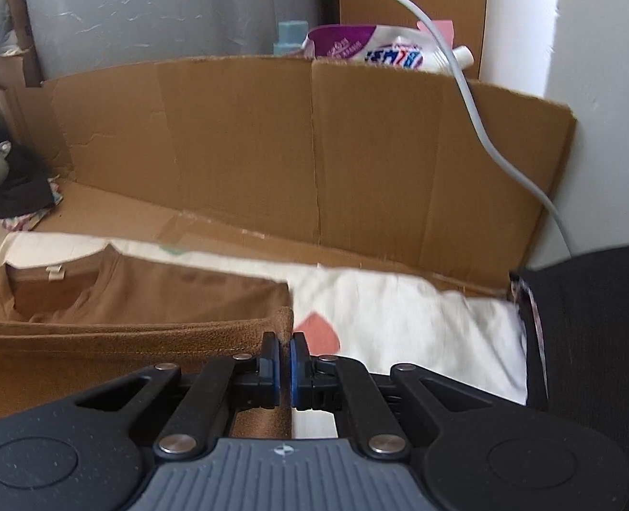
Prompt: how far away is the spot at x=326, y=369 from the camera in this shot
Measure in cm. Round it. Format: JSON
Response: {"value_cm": 10}

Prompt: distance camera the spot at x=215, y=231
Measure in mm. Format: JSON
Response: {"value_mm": 451}

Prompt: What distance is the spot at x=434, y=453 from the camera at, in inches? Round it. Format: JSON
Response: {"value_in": 2}

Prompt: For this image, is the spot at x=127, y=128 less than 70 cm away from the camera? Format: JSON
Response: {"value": true}

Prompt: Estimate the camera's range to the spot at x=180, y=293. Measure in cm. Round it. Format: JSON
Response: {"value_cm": 34}

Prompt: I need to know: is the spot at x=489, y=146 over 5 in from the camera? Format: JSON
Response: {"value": true}

